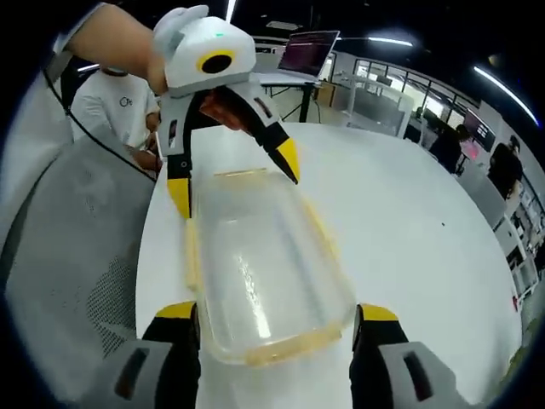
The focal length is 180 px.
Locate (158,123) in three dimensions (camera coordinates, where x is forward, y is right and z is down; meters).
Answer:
(0.671, -0.569, -0.458)

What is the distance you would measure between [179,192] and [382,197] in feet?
1.16

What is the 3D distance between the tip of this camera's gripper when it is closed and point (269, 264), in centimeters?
4.9

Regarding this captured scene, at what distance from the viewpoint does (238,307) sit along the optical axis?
14.4 centimetres

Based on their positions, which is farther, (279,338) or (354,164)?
(354,164)

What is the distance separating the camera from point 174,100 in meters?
0.12

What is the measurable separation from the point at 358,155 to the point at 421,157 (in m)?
0.47

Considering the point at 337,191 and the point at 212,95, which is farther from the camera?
the point at 337,191

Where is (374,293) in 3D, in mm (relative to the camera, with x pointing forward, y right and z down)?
(185, 126, 97)

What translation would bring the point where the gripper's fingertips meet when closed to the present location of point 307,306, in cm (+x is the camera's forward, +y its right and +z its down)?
(1.9, 2.0, 2.6)

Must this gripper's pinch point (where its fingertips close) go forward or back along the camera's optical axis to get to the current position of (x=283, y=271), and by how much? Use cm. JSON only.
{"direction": "forward", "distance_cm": 4.2}

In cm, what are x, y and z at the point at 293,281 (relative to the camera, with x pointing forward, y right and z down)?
(16.2, 1.9, 6.2)

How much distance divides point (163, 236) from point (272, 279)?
0.525ft

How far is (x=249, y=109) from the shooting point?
15.4cm

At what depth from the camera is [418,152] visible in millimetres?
623

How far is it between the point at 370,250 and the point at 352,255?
1.37 inches

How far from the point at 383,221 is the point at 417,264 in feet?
0.33

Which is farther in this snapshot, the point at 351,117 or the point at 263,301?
the point at 351,117

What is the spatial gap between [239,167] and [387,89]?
111.1cm

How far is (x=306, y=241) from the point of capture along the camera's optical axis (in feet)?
0.60

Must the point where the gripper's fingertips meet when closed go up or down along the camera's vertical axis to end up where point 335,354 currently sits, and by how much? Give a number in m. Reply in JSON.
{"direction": "down", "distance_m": 0.088}

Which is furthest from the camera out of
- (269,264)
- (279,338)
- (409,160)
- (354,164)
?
(409,160)

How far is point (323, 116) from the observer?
116.03 inches

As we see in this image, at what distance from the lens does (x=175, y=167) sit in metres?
0.14

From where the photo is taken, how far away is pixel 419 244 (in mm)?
241

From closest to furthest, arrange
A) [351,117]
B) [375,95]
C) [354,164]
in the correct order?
[354,164], [375,95], [351,117]

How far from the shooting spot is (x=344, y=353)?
0.448 ft
